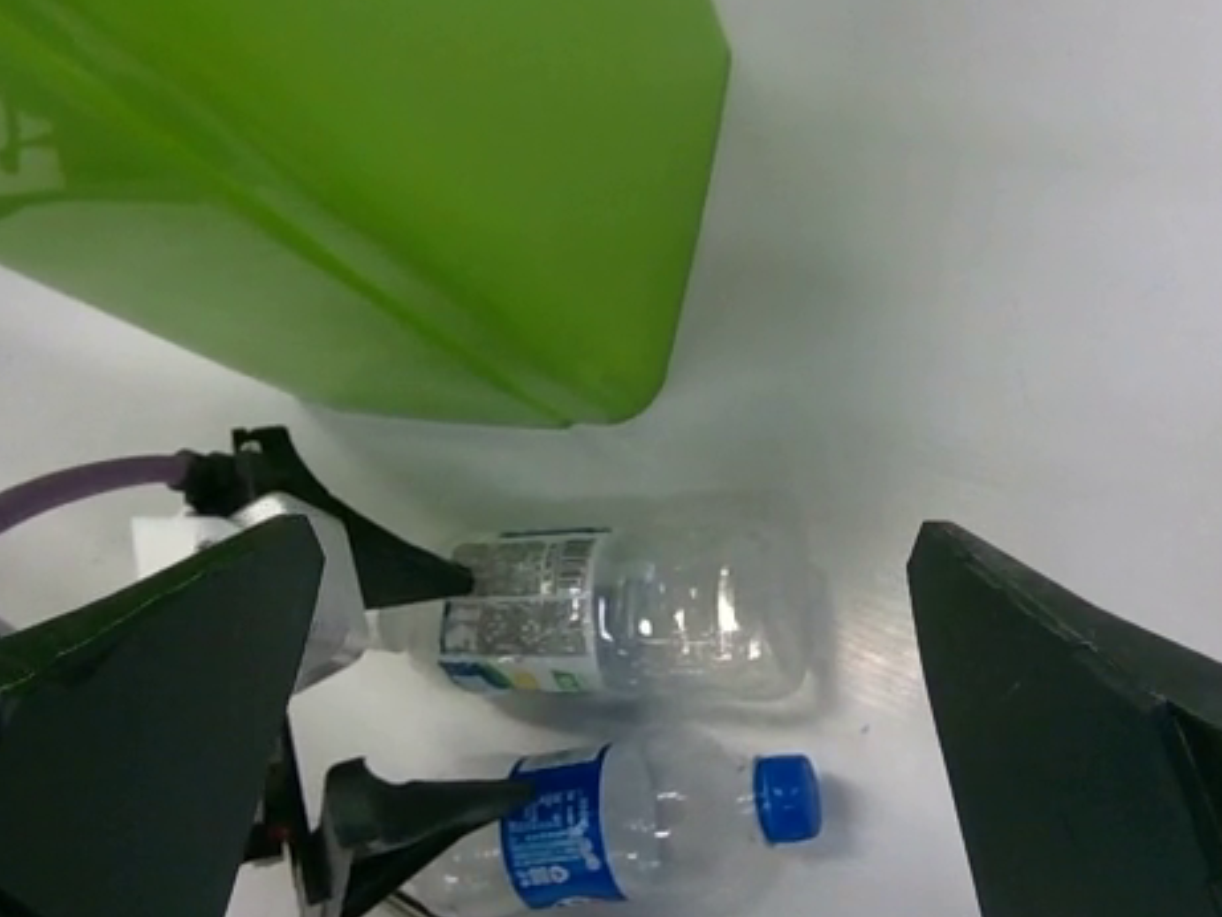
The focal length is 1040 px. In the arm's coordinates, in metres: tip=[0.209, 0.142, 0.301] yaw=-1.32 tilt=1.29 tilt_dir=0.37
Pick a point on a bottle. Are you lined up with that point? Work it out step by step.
Bottle: pixel (658, 817)
Spot straight below the gripper: (936, 733)
Gap right in the image ~ -0.099 m
Gap up in the image ~ -0.030 m
Image right, in the arm's axes = (cos(yaw), sin(yaw)) = (cos(-1.32), sin(-1.32)) = (0.248, -0.969)
Image up, in the arm's axes = (-sin(yaw), cos(yaw)) = (0.969, 0.248)
Move = gap right * image right + gap up * image up = -0.099 * (0.248, -0.969) + (-0.030) * (0.969, 0.248) = (-0.054, 0.088) m
Goal = tip + move = (0.209, 0.142) + (-0.054, 0.088) = (0.155, 0.230) m
Distance to move = sqrt((-0.054)**2 + 0.088**2) = 0.103 m
Lined up (within 0.02 m)? 0.103 >= 0.02, so no
